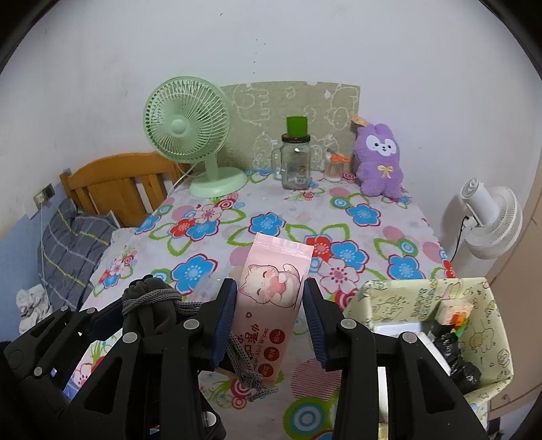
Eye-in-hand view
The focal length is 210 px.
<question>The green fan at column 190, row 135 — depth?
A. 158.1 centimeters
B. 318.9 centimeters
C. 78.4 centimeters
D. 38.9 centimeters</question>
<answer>D. 38.9 centimeters</answer>
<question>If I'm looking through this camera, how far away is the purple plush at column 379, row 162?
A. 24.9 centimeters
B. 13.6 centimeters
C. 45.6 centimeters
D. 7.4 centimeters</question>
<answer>C. 45.6 centimeters</answer>
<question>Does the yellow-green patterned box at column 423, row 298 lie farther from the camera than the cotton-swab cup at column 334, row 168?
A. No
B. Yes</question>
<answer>A. No</answer>
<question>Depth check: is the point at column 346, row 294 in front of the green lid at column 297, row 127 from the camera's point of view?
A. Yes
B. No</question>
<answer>A. Yes</answer>
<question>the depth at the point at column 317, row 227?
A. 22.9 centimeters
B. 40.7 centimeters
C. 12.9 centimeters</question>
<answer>B. 40.7 centimeters</answer>
